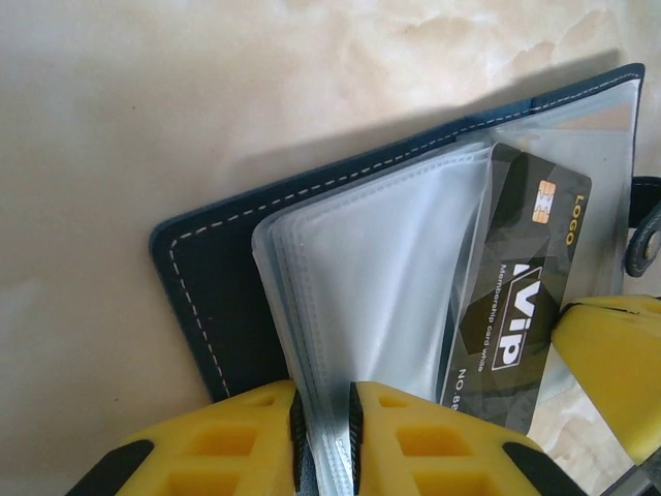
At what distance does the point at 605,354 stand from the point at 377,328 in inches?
2.85

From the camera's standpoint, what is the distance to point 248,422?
0.232 feet

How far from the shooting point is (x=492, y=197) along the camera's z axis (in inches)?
3.99

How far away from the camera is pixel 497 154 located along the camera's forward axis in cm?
10.0

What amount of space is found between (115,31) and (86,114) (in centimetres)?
1.3

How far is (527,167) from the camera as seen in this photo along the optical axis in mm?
105

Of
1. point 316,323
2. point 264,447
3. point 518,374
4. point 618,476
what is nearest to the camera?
point 264,447

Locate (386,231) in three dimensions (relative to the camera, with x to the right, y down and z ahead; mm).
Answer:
(14, -4, 88)

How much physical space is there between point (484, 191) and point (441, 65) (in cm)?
3.2

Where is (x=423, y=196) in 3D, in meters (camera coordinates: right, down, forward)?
(0.022, -0.012, 0.091)

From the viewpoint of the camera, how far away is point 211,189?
0.245ft

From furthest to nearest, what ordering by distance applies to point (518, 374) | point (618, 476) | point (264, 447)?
point (618, 476)
point (518, 374)
point (264, 447)

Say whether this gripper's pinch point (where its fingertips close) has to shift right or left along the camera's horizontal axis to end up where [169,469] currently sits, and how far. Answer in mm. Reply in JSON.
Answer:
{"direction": "left", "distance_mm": 23}

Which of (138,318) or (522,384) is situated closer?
(138,318)

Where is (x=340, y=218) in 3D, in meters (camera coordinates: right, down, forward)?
(0.003, -0.006, 0.080)

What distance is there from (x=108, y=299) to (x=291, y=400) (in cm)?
3.8

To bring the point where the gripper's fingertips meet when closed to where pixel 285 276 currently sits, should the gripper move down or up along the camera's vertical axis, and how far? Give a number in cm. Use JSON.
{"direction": "up", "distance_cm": 2.9}

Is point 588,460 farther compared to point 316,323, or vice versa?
point 588,460

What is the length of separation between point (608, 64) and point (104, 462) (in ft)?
0.575

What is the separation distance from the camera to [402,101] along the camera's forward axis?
9.3 cm

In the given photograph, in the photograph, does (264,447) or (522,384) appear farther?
(522,384)

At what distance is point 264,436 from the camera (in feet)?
0.215

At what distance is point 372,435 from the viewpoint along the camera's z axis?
2.60 inches

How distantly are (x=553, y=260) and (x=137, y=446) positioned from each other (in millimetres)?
116

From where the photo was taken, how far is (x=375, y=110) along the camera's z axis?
0.293 ft

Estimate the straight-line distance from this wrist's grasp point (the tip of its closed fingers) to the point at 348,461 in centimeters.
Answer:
1.7

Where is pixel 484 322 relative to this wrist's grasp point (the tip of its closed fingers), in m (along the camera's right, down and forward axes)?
(0.044, -0.015, 0.018)
